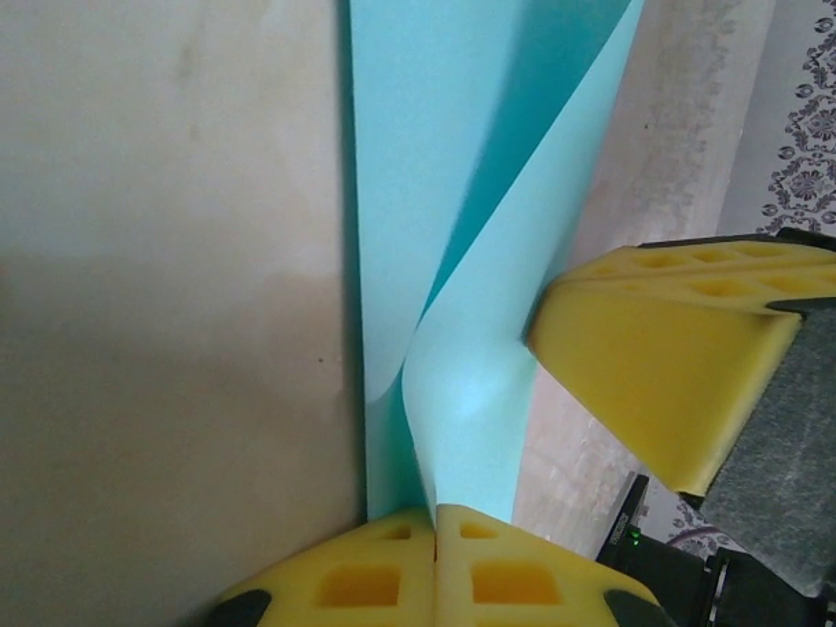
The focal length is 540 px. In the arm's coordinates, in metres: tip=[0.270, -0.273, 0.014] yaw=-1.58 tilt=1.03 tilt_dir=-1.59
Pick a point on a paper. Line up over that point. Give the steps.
Paper: at (484, 99)
Going straight down, the gripper lands at: (401, 516)
Offset right in the image ≈ 0.016 m
Offset up in the image ≈ 0.068 m
Image right, in the arm's axes = (cos(yaw), sin(yaw)) = (cos(-1.58), sin(-1.58)) = (-0.009, -1.000)
Image up, in the arm's axes = (-sin(yaw), cos(yaw)) = (1.000, -0.009)
Move = offset right × image right + offset up × image up = 0.016 × (-0.009, -1.000) + 0.068 × (1.000, -0.009) = (0.068, -0.017) m
Target = tip + move = (0.270, -0.273) + (0.068, -0.017) = (0.338, -0.290) m
Length of the move = √(0.068² + (-0.017)²) = 0.070 m
Lined up before moving (within 0.02 m)? 0.070 ≥ 0.02, so no
